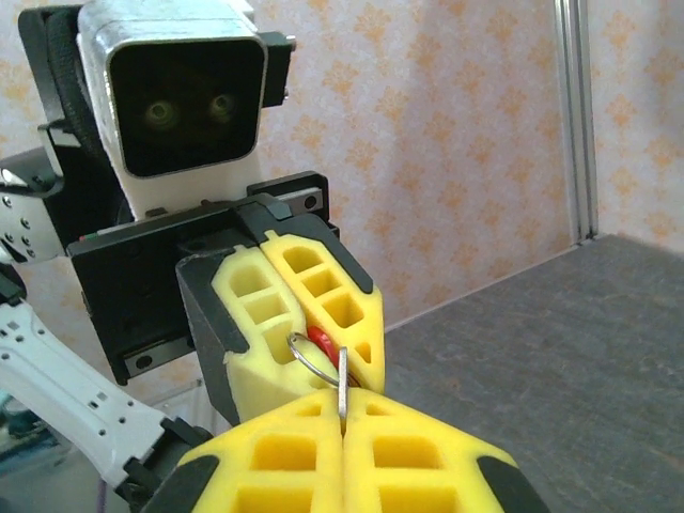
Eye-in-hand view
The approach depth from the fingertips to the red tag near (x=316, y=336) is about 29 millimeters.
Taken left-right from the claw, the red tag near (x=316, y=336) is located 9 millimeters left.
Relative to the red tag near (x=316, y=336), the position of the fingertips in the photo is lower.
